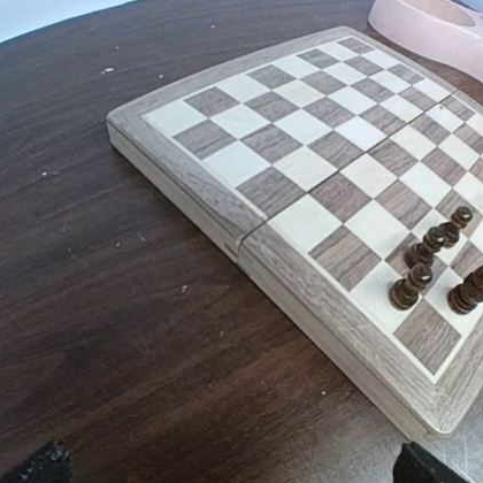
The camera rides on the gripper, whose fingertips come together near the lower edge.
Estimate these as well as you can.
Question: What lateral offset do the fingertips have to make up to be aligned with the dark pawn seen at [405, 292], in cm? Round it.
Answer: Probably 9cm to the right.

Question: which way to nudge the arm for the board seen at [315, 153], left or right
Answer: right

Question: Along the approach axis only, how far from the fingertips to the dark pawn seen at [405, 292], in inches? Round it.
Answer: Looks like 4in.

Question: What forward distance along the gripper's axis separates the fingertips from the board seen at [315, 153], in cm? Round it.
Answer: Estimated 18cm.

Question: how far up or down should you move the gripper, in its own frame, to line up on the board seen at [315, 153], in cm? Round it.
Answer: The gripper should go 6cm up.

